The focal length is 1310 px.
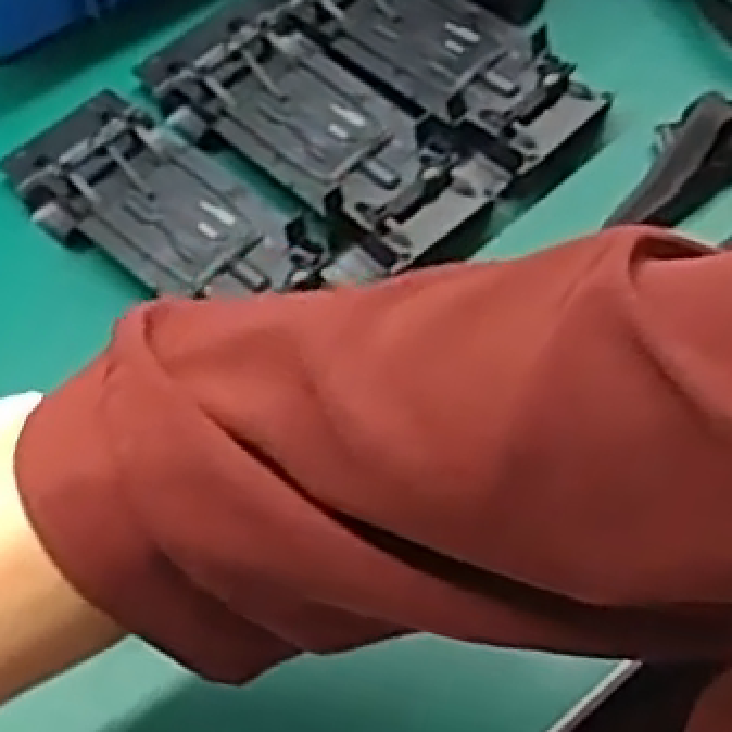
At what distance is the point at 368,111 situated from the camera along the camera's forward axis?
0.633 meters

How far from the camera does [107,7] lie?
27.49 inches

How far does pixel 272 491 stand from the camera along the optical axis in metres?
0.343

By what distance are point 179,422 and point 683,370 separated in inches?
5.18

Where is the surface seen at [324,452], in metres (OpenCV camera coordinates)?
(-0.011, 0.023, 0.339)

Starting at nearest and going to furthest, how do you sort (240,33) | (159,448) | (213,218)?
(159,448)
(213,218)
(240,33)

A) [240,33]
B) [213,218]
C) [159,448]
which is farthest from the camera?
[240,33]

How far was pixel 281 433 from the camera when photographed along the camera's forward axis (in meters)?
0.344

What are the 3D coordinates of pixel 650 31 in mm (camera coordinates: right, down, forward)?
(141, -165, 669)

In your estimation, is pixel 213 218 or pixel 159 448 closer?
pixel 159 448

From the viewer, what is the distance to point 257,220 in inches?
23.48

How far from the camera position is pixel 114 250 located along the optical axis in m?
0.600

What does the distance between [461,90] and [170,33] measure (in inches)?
6.19

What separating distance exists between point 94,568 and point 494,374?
4.81 inches

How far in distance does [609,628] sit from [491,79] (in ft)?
1.171

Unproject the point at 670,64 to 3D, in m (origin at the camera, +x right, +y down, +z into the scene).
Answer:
(0.148, -0.146, 0.654)

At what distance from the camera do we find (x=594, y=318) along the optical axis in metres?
0.312

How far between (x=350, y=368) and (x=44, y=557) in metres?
0.099

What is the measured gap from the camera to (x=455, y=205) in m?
0.599

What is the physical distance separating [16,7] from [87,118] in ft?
0.271

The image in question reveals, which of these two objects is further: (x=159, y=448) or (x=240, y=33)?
(x=240, y=33)

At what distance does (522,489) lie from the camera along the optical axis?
1.039 feet
